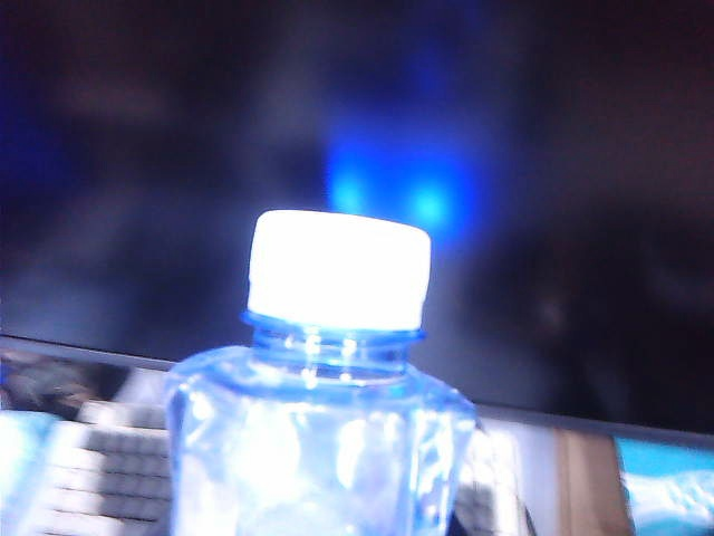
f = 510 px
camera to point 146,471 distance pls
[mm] Approximately 497 mm.
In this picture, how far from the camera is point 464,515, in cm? Looks like 44.9 cm.
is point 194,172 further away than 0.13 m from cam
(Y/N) Y
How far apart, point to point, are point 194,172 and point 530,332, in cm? Straight line: 20.1 cm.
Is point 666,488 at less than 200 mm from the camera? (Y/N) N
